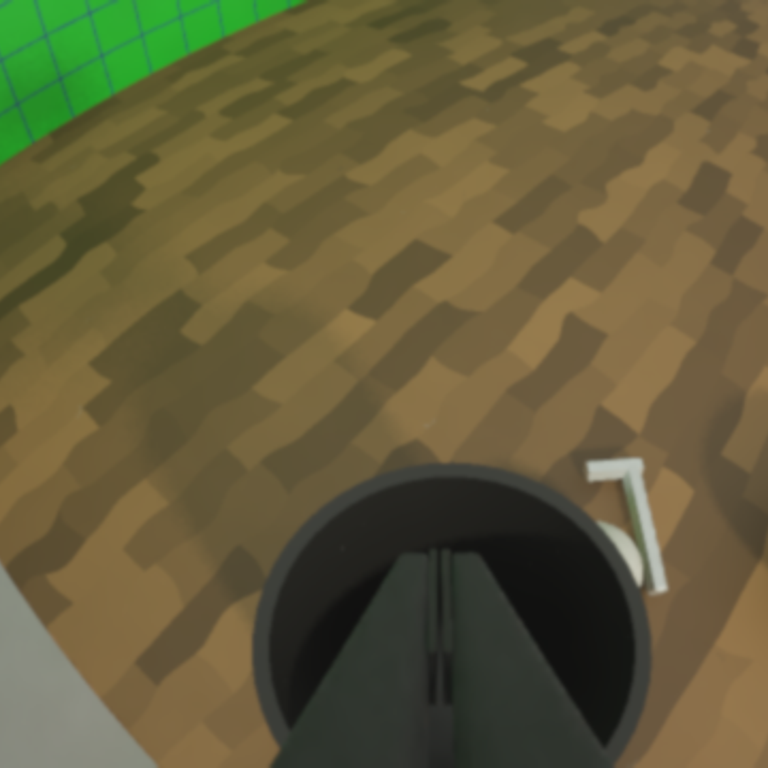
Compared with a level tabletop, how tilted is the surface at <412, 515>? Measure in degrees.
89

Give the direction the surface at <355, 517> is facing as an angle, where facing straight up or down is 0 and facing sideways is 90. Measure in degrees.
89

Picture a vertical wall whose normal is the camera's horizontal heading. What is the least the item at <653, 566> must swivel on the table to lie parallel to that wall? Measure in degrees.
88

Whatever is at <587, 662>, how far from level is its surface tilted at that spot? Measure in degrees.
87

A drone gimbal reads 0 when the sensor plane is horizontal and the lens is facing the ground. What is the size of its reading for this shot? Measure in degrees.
35

